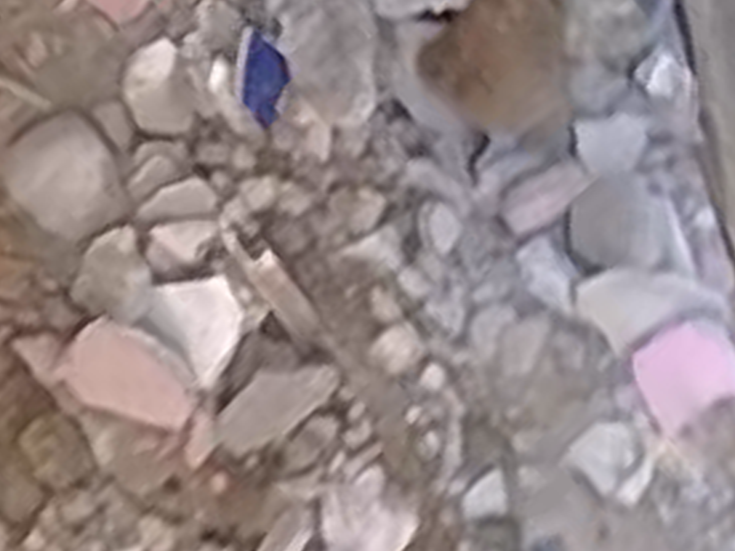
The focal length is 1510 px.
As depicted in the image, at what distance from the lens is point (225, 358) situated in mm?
1082

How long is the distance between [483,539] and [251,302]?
0.28 metres

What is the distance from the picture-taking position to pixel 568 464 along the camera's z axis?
3.862ft

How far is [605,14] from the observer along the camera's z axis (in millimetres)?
1067

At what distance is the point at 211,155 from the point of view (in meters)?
1.09

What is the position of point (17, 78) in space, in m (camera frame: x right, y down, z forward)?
(-0.251, -0.142, 1.114)

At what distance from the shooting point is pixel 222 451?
1.11 metres

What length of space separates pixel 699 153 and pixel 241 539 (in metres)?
0.46

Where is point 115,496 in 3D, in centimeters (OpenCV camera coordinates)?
(-18.8, 16.6, 115.3)

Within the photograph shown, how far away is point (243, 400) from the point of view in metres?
1.09

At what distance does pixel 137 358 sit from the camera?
3.550 ft

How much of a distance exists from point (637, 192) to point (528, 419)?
19.9cm

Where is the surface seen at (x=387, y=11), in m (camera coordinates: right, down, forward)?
(0.014, -0.185, 1.064)

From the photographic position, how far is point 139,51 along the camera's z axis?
3.560ft

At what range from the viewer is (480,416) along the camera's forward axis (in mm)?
1173

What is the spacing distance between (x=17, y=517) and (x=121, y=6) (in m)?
0.38

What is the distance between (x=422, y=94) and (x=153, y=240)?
215 millimetres

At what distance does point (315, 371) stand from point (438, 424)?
0.12 meters
